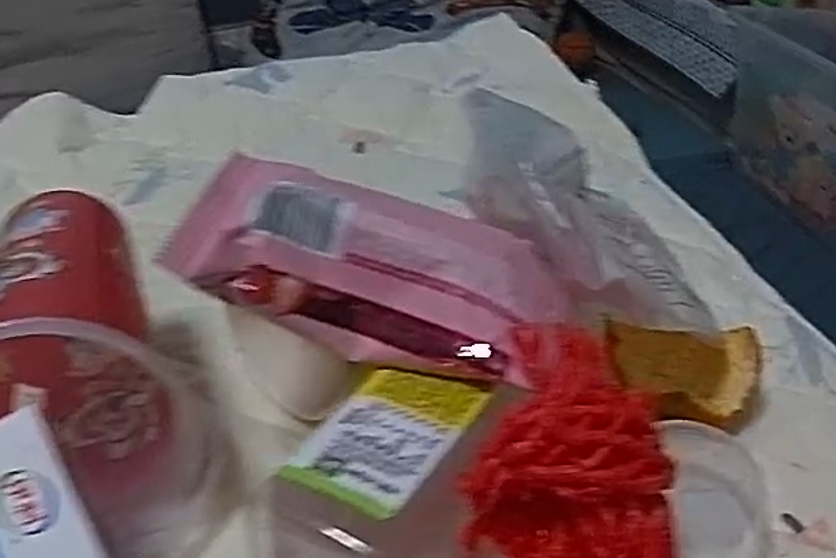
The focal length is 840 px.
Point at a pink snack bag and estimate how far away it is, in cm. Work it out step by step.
Position in the image: (371, 274)
Edges: (182, 219), (524, 324)
Apparent span = √((524 − 182)² + (324 − 219)²) = 358 px
Real span ≈ 10.6 cm
Distance from the camera = focal length × real span ÷ apparent span = 840 × 10.6 ÷ 358 = 24.9 cm
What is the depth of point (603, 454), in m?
0.197
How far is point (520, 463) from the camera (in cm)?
20.2
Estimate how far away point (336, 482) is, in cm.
21.1
